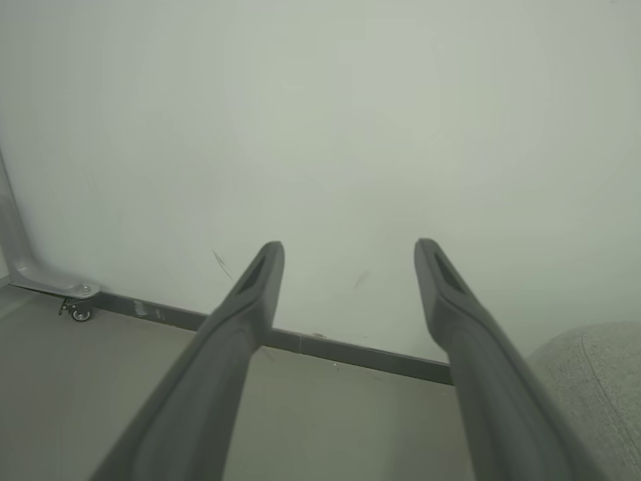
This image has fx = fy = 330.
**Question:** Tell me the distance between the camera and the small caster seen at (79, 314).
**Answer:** 73.4 cm

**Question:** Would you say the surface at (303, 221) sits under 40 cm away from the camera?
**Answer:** no

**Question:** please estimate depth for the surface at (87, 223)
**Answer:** 70.4 cm

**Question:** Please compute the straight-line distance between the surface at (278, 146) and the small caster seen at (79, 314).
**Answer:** 59.5 cm

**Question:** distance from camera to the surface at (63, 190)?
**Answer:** 68.7 cm

